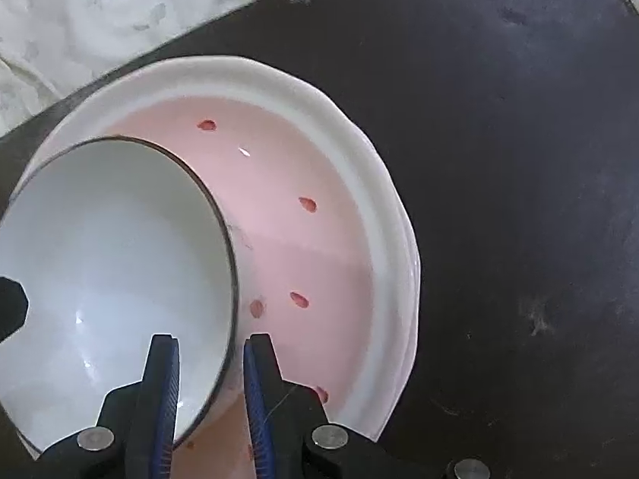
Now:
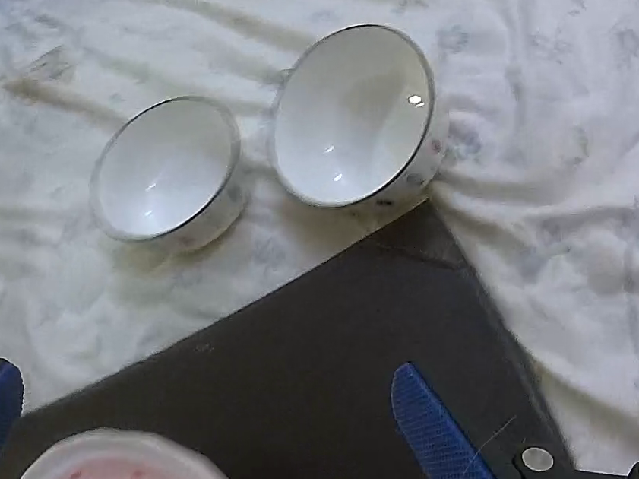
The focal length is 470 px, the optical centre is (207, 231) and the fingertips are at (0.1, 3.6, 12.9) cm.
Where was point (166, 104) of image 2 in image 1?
out of view
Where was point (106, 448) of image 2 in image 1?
[183, 81]
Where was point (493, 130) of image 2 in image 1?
out of view
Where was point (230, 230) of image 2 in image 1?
out of view
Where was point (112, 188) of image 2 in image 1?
out of view
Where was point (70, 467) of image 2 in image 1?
[132, 106]
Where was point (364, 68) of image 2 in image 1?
out of view
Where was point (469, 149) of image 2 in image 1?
out of view
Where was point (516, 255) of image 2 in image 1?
out of view
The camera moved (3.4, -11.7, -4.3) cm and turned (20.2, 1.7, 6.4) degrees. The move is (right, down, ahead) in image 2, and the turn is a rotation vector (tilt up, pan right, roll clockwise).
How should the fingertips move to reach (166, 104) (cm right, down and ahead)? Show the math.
In image 1: out of view, so can't triangulate
Estimated depth: about 34.0 cm
Right of the camera: about -3.0 cm
Down from the camera: about -9.4 cm
Offset = (right, down, depth) - fingertips = (-3.0, -9.4, 34.0) - (0.1, 3.6, 12.9) = (-3.1, -13.0, 21.1) cm
Is that point where the fingertips would close? no
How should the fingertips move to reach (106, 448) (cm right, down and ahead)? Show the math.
In image 1: (183, 81)
Lens distortion: too large to triangulate
Estimated depth: about 25.2 cm
Right of the camera: about -5.9 cm
Down from the camera: about 12.8 cm
Offset = (right, down, depth) - fingertips = (-5.9, 12.8, 25.2) - (0.1, 3.6, 12.9) = (-6.0, 9.2, 12.3) cm
Is that point where the fingertips would close? no
